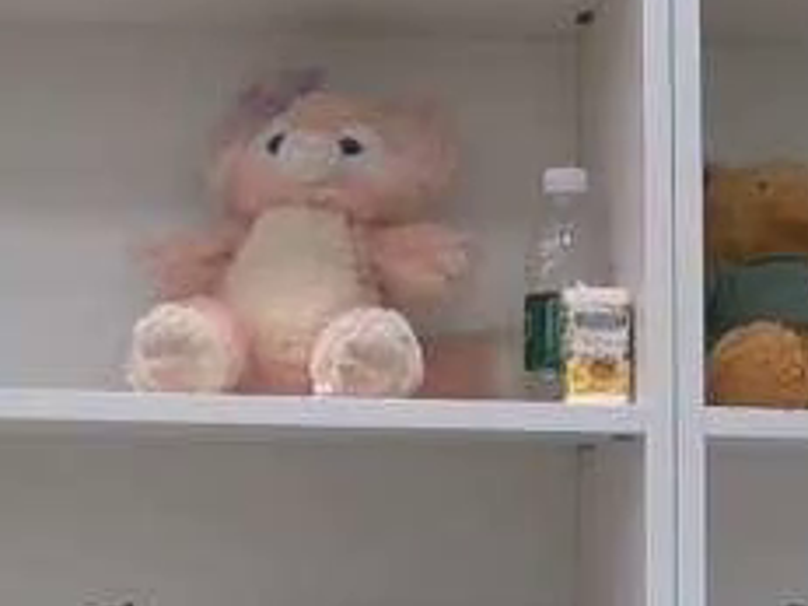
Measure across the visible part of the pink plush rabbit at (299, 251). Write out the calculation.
Physical span ≈ 18.1 cm
Edges: (215, 229), (448, 290)
Apparent span = √((448 − 215)² + (290 − 229)²) = 241 px
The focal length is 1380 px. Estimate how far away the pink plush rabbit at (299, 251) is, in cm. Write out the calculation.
Depth = focal length × physical span / apparent span = 1380 × 18.1 / 241 = 103.6 cm
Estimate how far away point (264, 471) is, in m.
1.083
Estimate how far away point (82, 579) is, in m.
1.062
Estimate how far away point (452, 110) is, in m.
1.132
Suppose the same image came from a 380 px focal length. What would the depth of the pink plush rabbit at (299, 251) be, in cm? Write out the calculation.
Depth = focal length × physical span / apparent span = 380 × 18.1 / 241 = 28.5 cm
